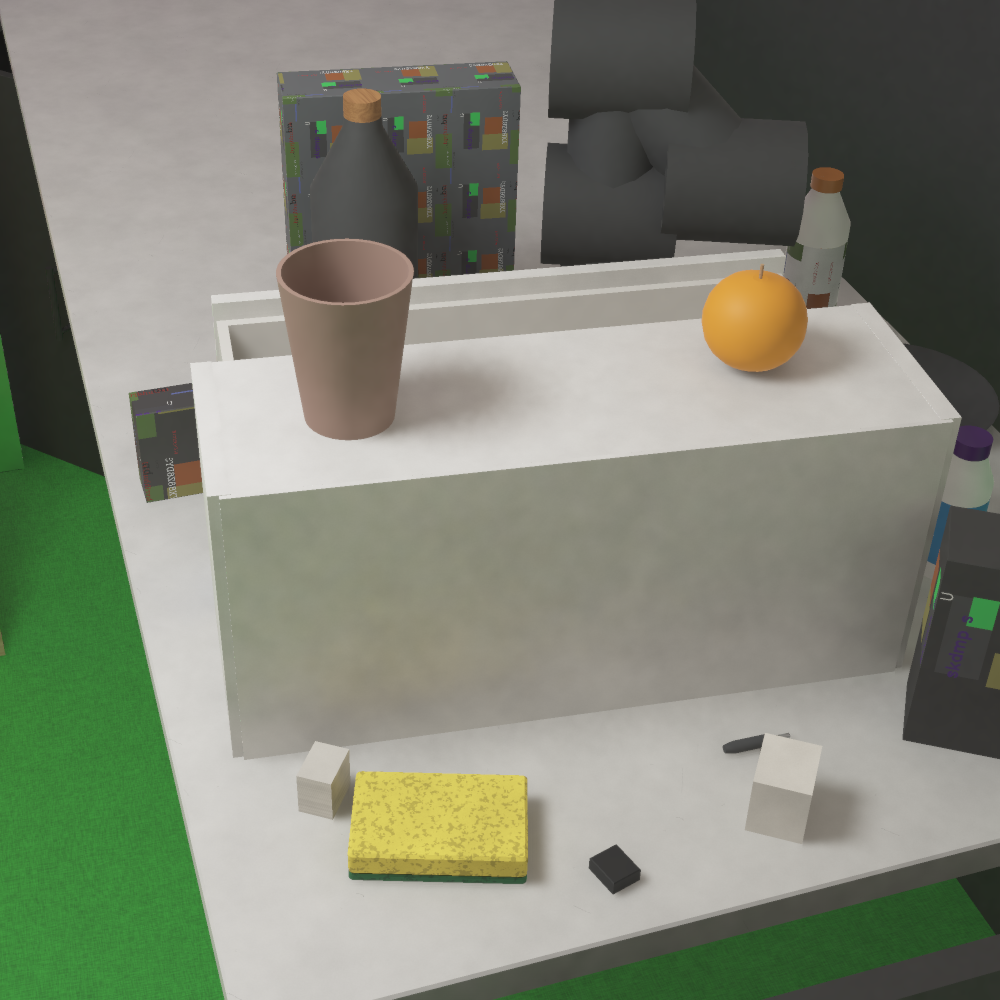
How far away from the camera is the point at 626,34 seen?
1.258 m

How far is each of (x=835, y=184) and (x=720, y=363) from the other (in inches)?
18.68

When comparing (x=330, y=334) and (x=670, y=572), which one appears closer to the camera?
(x=330, y=334)

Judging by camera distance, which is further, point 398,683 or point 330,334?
point 398,683

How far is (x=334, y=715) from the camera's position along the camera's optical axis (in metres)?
1.107

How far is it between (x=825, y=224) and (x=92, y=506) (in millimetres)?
1452

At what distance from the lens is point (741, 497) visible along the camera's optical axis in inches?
42.09

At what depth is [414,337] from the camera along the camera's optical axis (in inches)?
49.16

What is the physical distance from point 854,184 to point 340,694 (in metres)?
1.154

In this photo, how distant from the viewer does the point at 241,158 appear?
188.6 centimetres

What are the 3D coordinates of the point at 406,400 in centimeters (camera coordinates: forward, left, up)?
(107.2, 6.2, 6.6)

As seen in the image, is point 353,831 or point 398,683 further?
point 398,683

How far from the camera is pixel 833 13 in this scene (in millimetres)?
1951

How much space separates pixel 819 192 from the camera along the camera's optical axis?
1.527 metres

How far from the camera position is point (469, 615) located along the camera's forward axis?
3.540 ft

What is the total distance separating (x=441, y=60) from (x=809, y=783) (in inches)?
53.99

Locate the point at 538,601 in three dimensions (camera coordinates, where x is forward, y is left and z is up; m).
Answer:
(1.085, -0.026, -0.068)

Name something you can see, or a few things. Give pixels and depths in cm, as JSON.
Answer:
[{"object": "block", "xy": [323, 780], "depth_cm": 105.4}]
